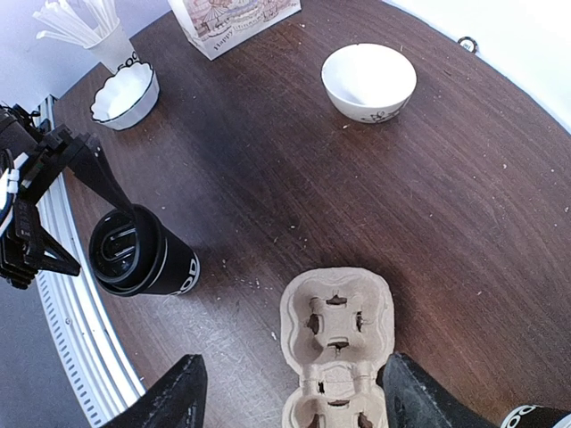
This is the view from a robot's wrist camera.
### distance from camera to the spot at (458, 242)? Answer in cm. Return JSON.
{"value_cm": 30.8}

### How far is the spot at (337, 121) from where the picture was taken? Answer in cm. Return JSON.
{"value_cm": 39.1}

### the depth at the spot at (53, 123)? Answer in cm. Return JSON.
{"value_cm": 53.4}

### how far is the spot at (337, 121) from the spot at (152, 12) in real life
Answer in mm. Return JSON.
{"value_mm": 591}

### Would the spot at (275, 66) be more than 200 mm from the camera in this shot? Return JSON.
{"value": true}

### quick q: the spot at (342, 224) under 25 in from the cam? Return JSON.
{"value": true}

